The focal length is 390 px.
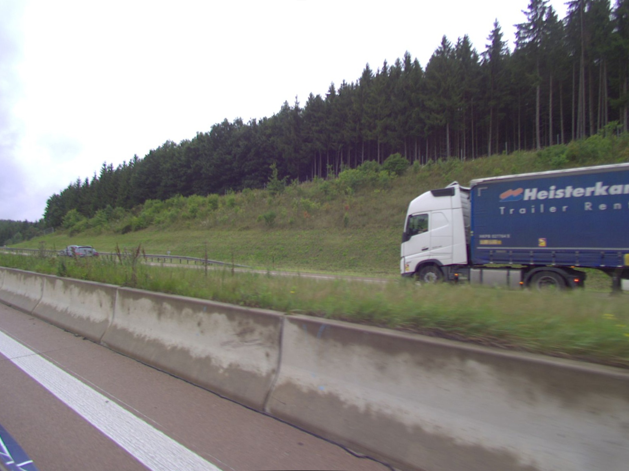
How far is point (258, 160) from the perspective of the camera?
75.0m

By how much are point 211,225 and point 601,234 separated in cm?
5102

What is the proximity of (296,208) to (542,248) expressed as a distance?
121 ft

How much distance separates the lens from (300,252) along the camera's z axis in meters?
36.3

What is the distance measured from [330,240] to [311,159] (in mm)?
36853

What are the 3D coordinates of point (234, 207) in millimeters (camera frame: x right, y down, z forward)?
(-12703, -4276, 61266)

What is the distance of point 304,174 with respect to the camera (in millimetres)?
72462

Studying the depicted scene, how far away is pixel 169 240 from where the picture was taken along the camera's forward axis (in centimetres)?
5741

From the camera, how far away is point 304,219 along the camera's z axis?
145ft

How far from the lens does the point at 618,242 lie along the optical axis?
37.0 feet

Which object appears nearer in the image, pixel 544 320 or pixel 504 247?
pixel 544 320

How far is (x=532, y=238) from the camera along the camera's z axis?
12626 mm

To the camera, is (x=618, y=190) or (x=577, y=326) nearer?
(x=577, y=326)

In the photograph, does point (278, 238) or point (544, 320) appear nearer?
point (544, 320)

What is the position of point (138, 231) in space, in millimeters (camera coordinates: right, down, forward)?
(-31789, -687, 69949)

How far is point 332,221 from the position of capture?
138 ft

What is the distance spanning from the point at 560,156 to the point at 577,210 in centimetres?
2907

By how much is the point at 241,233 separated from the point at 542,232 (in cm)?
3962

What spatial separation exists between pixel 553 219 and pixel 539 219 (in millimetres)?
372

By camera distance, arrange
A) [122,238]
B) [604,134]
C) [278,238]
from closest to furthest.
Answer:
[604,134] → [278,238] → [122,238]

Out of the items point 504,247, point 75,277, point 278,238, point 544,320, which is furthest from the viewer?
point 278,238

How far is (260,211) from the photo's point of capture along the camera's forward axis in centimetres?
5607

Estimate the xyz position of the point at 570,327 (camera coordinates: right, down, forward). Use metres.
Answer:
(1.49, 0.52, 2.34)
